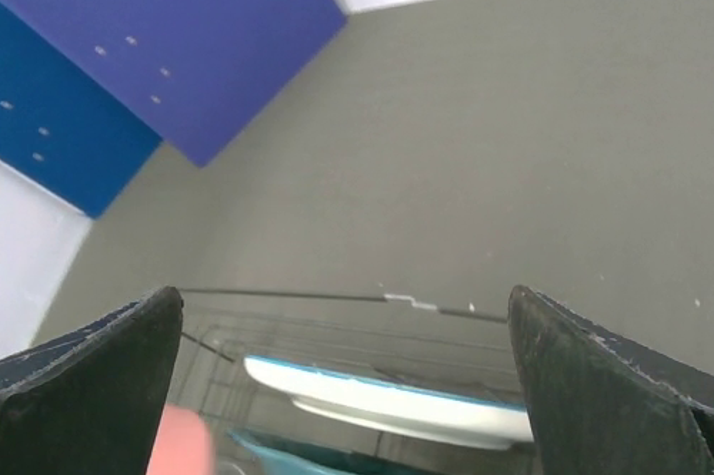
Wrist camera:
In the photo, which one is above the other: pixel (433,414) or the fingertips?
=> The fingertips appear above pixel (433,414) in the photo.
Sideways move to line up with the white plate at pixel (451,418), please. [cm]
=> Approximately 5 centimeters to the right.
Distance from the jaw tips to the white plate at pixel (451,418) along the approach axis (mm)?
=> About 16 millimeters, forward only.
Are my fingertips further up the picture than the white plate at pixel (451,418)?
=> Yes.
